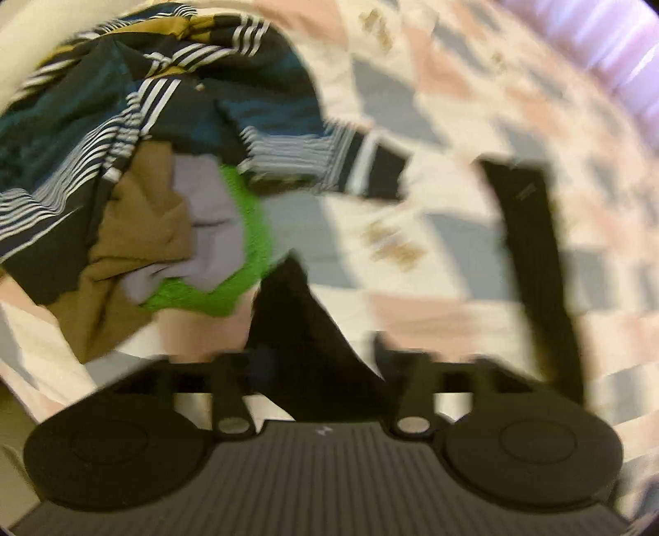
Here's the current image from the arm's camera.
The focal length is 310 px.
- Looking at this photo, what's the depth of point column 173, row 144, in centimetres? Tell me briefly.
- Measured from the camera, point column 173, row 144 is 24.2 centimetres away.
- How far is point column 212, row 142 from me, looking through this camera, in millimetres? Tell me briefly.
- Relative to the camera, point column 212, row 142 sits at a depth of 262 millimetres.
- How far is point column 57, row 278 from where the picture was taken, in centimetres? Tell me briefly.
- The z-distance from the camera to point column 57, row 278 is 18.2 centimetres.
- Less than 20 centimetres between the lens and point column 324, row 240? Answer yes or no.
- no
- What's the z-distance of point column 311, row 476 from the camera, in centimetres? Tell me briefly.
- Point column 311, row 476 has a depth from the camera of 4.8 centimetres.
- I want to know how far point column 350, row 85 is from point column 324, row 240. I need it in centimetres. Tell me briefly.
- The distance separating point column 350, row 85 and point column 324, row 240 is roughly 22.4 centimetres.
